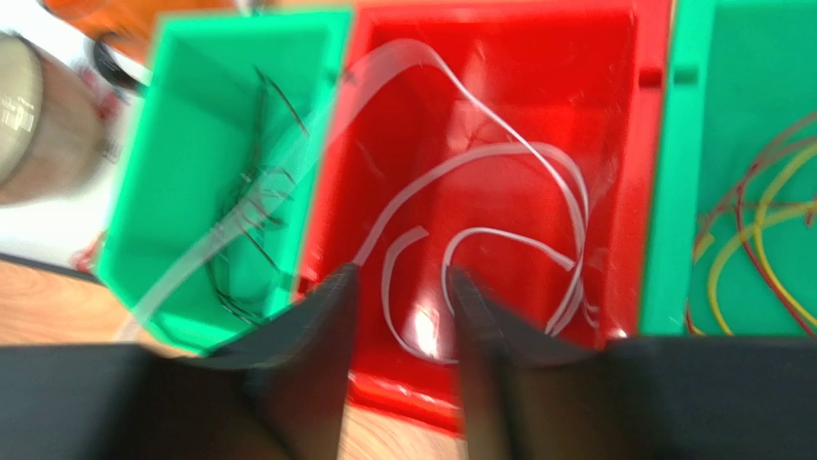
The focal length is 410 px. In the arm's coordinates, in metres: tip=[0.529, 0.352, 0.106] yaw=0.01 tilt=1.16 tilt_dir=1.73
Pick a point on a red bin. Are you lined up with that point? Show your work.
Red bin: pixel (537, 58)
Spot straight below the gripper: (451, 294)
Gap right in the image ≈ 0.055 m
Gap up in the image ≈ 0.094 m
Image right, in the arm's axes = (cos(yaw), sin(yaw)) = (cos(0.01), sin(0.01)) = (1.000, 0.010)
Image up, in the arm's axes = (-sin(yaw), cos(yaw)) = (-0.010, 1.000)
Move = gap right × image right + gap up × image up = 0.055 × (1.000, 0.010) + 0.094 × (-0.010, 1.000) = (0.054, 0.095) m
Target = tip + move = (0.529, 0.352) + (0.054, 0.095) = (0.583, 0.447) m
Distance to move = √(0.054² + 0.095²) = 0.109 m
Lined up (within 0.02 m)? 0.109 ≥ 0.02, so no
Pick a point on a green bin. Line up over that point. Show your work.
Green bin: pixel (192, 144)
Spot straight below the gripper: (451, 294)
Gap right in the image ≈ -0.126 m
Gap up in the image ≈ 0.081 m
Image right, in the arm's axes = (cos(yaw), sin(yaw)) = (cos(0.01), sin(0.01)) = (1.000, 0.010)
Image up, in the arm's axes = (-sin(yaw), cos(yaw)) = (-0.010, 1.000)
Move = gap right × image right + gap up × image up = -0.126 × (1.000, 0.010) + 0.081 × (-0.010, 1.000) = (-0.127, 0.080) m
Target = tip + move = (0.529, 0.352) + (-0.127, 0.080) = (0.402, 0.432) m
Distance to move = √((-0.127)² + 0.080²) = 0.150 m
Lined up before moving (within 0.02 m)? 0.150 ≥ 0.02, so no
